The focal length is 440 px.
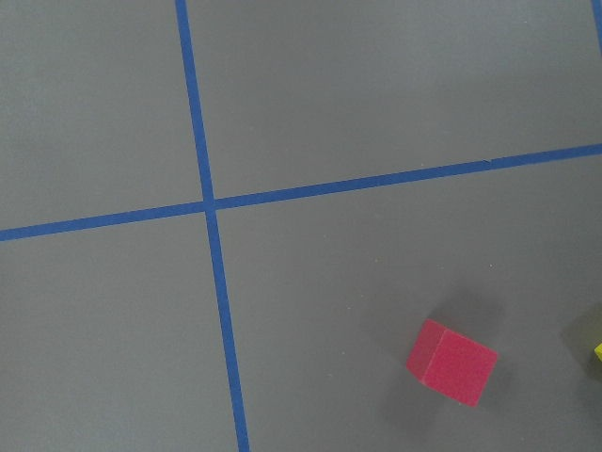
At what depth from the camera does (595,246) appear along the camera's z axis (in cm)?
41.5

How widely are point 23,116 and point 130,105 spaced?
100 mm

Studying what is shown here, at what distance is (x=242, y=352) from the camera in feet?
1.326

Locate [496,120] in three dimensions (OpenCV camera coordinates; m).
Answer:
(0.186, -0.103, 0.416)

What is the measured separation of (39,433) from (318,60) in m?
0.431

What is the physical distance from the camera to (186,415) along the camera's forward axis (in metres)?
0.401

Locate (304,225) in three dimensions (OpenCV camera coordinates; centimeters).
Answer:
(0.3, -0.2, 40.9)

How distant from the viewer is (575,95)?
1.375 feet

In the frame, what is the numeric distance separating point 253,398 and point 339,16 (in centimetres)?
36.8

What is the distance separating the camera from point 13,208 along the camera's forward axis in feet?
1.320

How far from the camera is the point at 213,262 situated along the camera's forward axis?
0.406 metres

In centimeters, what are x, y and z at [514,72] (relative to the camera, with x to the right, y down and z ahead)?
(20.4, -14.9, 41.8)

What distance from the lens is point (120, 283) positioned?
1.322ft

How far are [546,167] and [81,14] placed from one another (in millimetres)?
463

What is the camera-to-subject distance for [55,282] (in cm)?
40.1

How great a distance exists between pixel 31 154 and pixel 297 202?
25.1 cm

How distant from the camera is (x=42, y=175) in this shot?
1.326 feet

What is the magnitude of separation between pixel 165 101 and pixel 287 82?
116 mm
